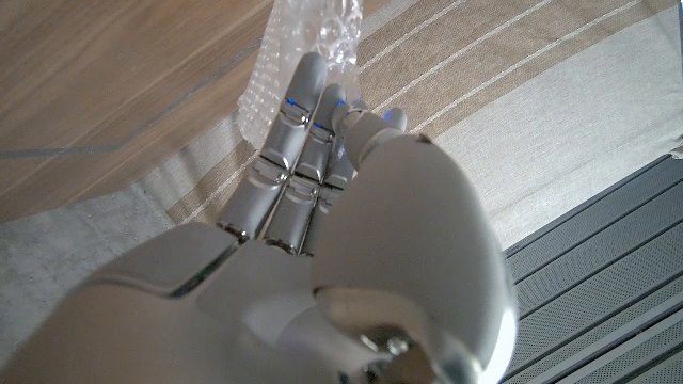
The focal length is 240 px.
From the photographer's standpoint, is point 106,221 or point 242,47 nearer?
point 242,47

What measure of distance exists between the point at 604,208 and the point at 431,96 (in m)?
1.367

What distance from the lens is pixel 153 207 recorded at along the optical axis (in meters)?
0.697

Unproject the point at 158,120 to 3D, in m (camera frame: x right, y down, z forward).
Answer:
(-0.340, -0.135, 0.430)

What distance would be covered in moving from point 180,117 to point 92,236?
357 mm

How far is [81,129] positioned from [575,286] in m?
2.030

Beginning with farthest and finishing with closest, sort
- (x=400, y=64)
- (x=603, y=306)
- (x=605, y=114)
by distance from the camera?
1. (x=603, y=306)
2. (x=605, y=114)
3. (x=400, y=64)

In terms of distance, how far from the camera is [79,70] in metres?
0.235

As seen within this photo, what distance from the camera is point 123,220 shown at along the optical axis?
621 mm

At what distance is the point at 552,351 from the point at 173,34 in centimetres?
212.6

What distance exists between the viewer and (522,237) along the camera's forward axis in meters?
0.839

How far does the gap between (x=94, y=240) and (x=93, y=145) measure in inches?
12.34

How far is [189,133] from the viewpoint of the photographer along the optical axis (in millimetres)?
594

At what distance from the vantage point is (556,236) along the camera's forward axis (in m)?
1.328

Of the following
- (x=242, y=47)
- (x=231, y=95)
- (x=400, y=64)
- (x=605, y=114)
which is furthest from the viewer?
(x=605, y=114)

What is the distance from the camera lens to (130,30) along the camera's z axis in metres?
0.229

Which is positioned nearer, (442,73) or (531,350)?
(442,73)

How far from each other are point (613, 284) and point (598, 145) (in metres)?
1.086

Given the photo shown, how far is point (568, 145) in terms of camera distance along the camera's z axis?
76.7 cm

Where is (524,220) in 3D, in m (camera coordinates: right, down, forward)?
(0.620, 0.064, 0.823)

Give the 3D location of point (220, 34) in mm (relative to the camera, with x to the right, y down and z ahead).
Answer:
(-166, -202, 313)

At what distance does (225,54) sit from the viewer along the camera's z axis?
0.368 meters

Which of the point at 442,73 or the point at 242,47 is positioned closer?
the point at 242,47
